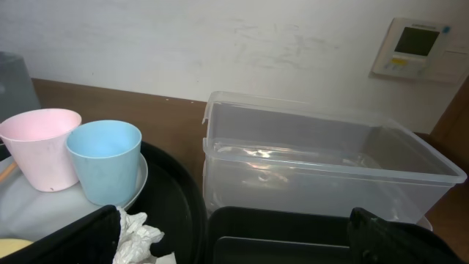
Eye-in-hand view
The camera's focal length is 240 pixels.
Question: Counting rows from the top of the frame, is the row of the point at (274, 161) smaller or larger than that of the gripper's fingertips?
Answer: Smaller

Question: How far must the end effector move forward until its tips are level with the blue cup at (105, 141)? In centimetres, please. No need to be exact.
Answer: 19 cm

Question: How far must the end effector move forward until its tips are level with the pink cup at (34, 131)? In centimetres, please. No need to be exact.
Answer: 19 cm

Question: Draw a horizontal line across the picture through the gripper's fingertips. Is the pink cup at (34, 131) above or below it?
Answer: Above

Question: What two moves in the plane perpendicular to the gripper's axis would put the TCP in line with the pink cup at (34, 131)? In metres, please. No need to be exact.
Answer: Left: 0.25 m, down: 0.05 m

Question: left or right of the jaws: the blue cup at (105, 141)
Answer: Left

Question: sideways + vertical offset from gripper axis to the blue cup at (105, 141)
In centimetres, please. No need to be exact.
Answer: Left: 16 cm, down: 6 cm

